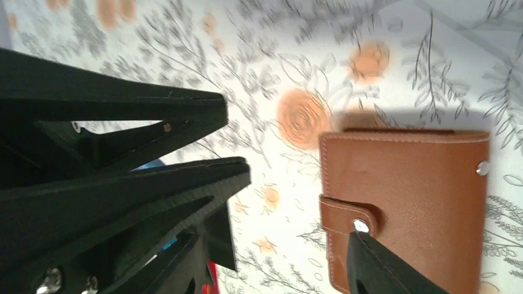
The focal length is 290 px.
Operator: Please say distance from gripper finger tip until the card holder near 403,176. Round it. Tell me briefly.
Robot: The straight-line distance between the gripper tips and the card holder near 403,176 is 3 inches.
